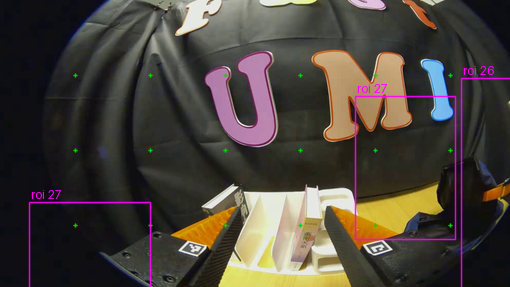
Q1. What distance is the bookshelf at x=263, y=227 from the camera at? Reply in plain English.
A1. The distance from the camera to the bookshelf at x=263, y=227 is 0.469 meters.

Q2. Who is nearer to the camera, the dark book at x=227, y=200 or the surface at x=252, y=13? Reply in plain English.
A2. For the dark book at x=227, y=200 versus the surface at x=252, y=13, closer to the camera is the dark book at x=227, y=200.

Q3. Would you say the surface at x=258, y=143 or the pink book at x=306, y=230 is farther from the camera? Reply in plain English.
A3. Between the pink book at x=306, y=230 and the surface at x=258, y=143, the one that lies farther from the camera is the surface at x=258, y=143.

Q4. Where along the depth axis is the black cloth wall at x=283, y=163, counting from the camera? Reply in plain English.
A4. In this image, the depth of the black cloth wall at x=283, y=163 is roughly 0.562 meters.

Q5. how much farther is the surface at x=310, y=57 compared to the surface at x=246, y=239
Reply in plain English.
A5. From the camera, the surface at x=310, y=57 is more distant than the surface at x=246, y=239 by 0.078 meters.

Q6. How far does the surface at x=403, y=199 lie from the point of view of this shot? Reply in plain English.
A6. In camera coordinates, the surface at x=403, y=199 has a depth of 0.412 meters.

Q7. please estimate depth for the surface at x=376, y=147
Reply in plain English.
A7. The z-distance from the camera to the surface at x=376, y=147 is 0.446 meters.

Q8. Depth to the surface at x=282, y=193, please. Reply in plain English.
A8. From the look of it, the surface at x=282, y=193 is 0.460 meters from the camera.

